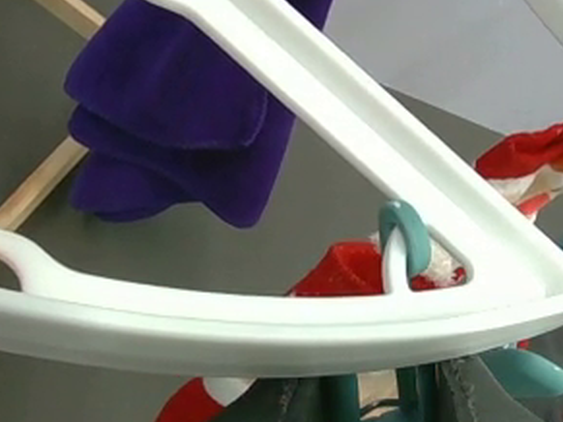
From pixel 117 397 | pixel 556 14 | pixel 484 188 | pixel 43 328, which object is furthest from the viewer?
pixel 117 397

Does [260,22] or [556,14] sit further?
[556,14]

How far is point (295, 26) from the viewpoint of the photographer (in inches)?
4.75

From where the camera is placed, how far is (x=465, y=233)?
11.9cm

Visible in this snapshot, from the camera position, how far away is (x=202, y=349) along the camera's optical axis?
100 millimetres

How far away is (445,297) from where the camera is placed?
0.11 metres

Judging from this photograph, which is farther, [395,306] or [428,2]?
[428,2]

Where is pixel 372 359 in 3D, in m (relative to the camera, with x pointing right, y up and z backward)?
(0.014, -0.022, -0.110)

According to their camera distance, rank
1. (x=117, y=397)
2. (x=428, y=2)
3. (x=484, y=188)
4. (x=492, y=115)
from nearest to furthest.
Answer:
(x=484, y=188) → (x=117, y=397) → (x=428, y=2) → (x=492, y=115)

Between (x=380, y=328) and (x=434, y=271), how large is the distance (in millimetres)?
20

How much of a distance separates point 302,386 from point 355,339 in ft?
0.04

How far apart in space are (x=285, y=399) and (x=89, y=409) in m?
0.46

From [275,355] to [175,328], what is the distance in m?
0.02

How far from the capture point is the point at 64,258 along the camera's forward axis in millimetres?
580

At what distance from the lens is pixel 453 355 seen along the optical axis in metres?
0.12

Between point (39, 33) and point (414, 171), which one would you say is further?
point (39, 33)

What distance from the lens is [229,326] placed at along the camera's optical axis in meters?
0.10

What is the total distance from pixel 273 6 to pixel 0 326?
6.2cm

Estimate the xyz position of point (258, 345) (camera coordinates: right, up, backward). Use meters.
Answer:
(-0.003, -0.018, -0.101)

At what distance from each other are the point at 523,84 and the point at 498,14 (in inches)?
5.07

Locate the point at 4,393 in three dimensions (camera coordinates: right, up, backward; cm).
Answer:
(-17.9, -12.0, -51.2)

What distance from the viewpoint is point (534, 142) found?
0.711ft

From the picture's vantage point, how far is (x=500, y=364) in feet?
0.44
